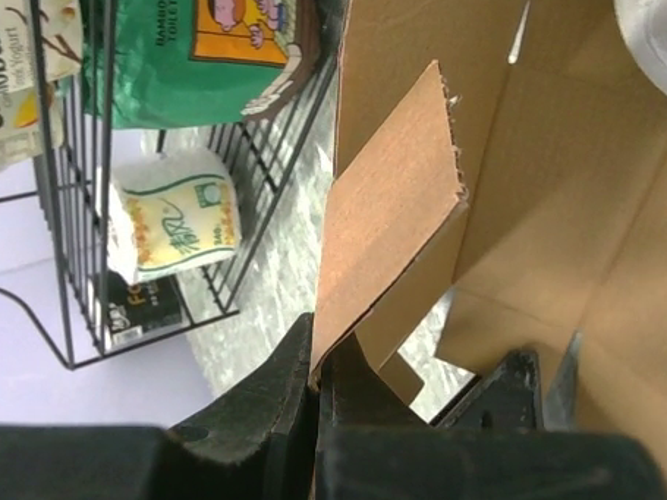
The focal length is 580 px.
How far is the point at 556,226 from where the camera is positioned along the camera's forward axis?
23.5cm

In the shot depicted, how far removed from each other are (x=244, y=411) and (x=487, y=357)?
0.716ft

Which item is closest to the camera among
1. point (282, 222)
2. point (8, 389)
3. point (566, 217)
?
point (566, 217)

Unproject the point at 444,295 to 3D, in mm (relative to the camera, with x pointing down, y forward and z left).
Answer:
(23, 284, -55)

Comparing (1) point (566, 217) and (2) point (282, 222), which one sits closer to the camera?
(1) point (566, 217)

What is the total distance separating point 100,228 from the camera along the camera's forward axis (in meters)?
0.36

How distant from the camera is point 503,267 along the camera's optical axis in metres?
0.26

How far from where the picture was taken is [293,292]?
0.48 m

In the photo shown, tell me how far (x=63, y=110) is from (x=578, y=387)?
12.80 inches

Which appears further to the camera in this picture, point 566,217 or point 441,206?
point 566,217

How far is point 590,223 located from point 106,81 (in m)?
0.21

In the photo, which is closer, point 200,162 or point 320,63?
point 320,63

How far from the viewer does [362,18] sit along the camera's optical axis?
115mm

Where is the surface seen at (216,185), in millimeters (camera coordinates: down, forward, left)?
(-52, 472, 95)

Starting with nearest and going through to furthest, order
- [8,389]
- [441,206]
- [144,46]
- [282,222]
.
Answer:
[441,206], [144,46], [282,222], [8,389]

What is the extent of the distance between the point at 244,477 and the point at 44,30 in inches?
9.82

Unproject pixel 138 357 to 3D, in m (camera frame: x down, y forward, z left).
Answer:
(0.152, 0.817, 0.276)

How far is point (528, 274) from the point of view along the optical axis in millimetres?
251

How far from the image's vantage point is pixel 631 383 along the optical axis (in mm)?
236

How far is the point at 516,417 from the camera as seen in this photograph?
0.24 m

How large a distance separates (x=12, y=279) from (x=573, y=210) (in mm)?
811

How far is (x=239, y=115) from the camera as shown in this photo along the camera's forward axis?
357 mm

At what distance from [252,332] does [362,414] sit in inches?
20.28
